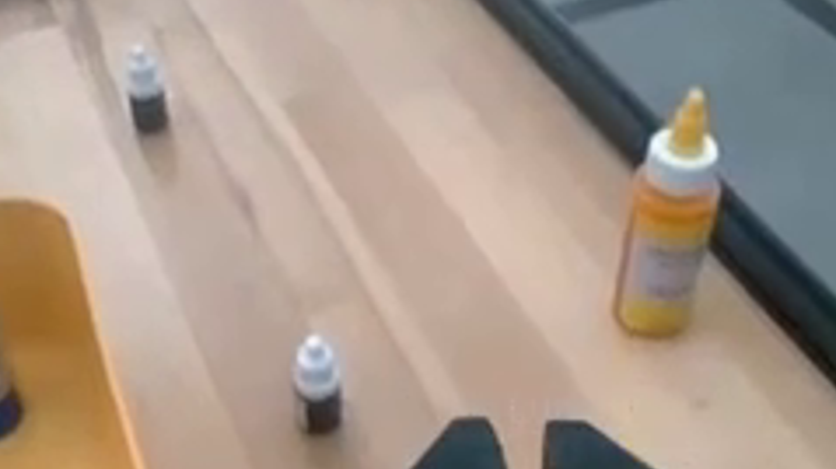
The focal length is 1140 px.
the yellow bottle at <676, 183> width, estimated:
1.4 in
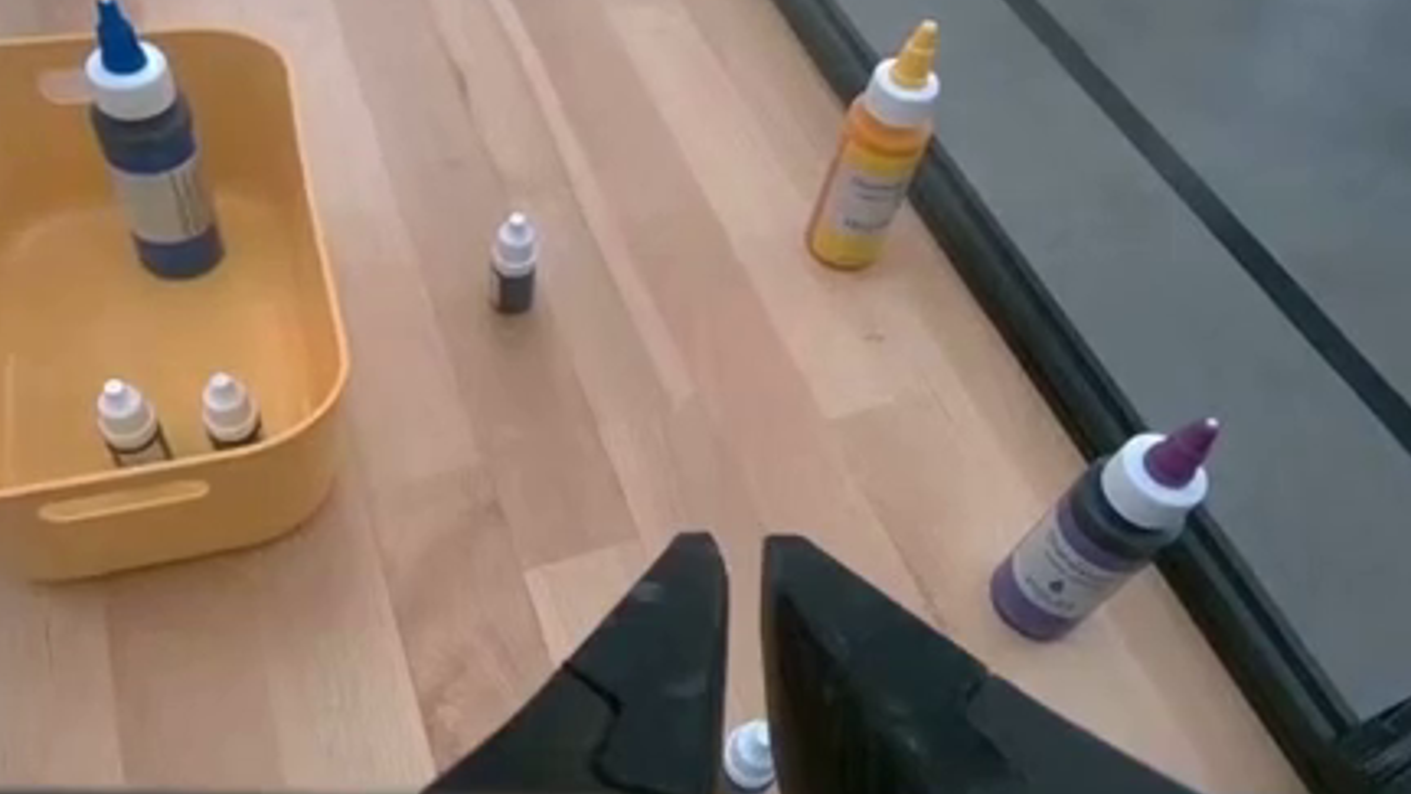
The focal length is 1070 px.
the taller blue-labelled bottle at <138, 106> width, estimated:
1.3 in
